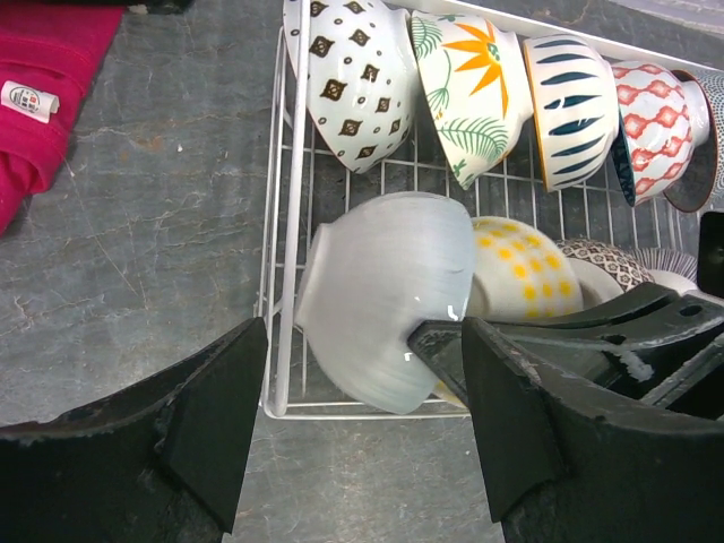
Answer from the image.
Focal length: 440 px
Input: What's the 3D distance the spot at pixel <152, 226> to the spot at pixel <474, 52>?
Output: 24.1 cm
Input: The spot at pixel <152, 226> — depth?
Output: 31.1 cm
Input: Out of the spot at pixel <92, 304> and the spot at pixel <474, 52>, which one is the farther away?
Output: the spot at pixel <92, 304>
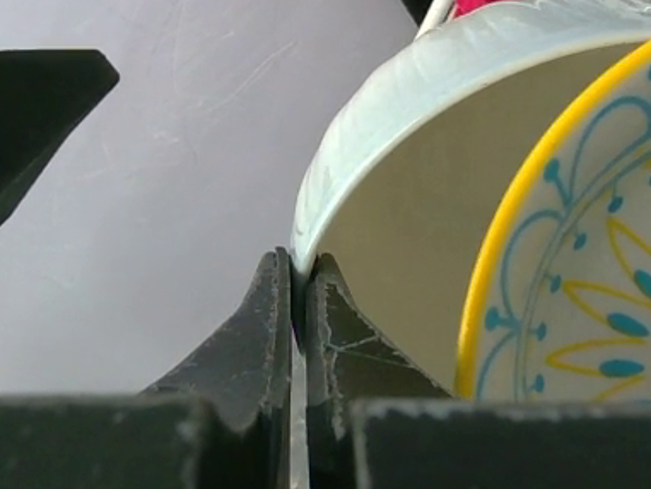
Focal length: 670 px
Input: What's the 3D distance the spot at pixel <564, 180> to the spot at pixel <593, 436>?
Output: 6.2 cm
Input: The spot at pixel <593, 436> — depth?
Output: 3.4 cm
Input: Out of the spot at pixel <229, 105> and the spot at pixel <178, 472>, which one is the farther away?
Output: the spot at pixel <229, 105>
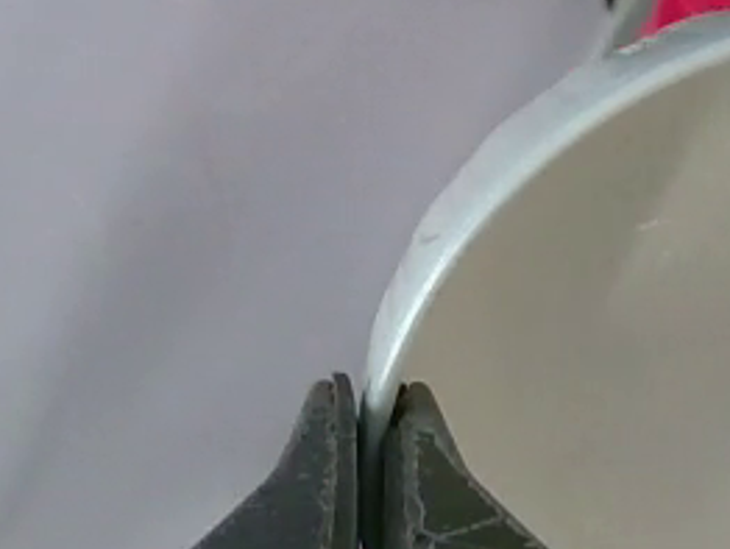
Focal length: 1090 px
Input: What's the 3D distance the spot at pixel <335, 241> to the spot at pixel <96, 324>?
Output: 15.1 cm
Input: The spot at pixel <96, 324> — depth?
Output: 64.7 cm
Input: Out of the spot at pixel <335, 241> and the spot at pixel <458, 341>, which one is the farther away?
Output: the spot at pixel <335, 241>
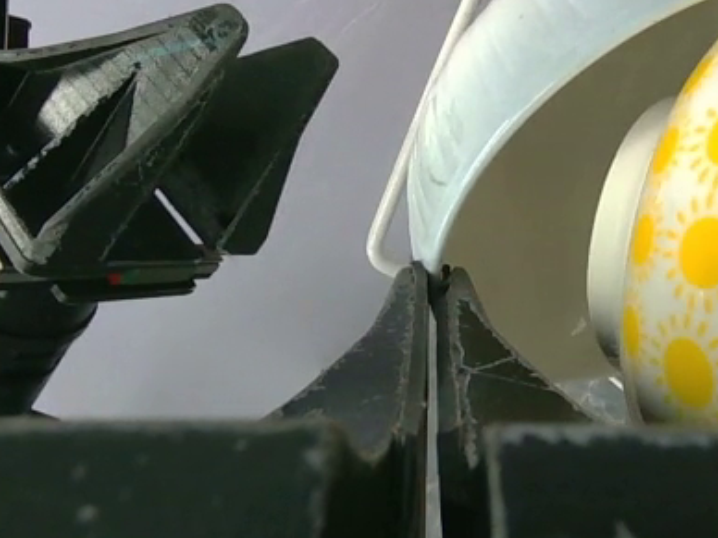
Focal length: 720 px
Input: What's the 3D distance the spot at pixel <509, 379> to the spot at pixel <687, 344>?
Output: 2.2 cm
Input: The spot at pixel <687, 344> — depth?
Output: 8.1 cm
Input: Out of the spot at pixel <350, 326> and the spot at pixel <509, 379>, which one is the farther away?
Output: the spot at pixel <350, 326>
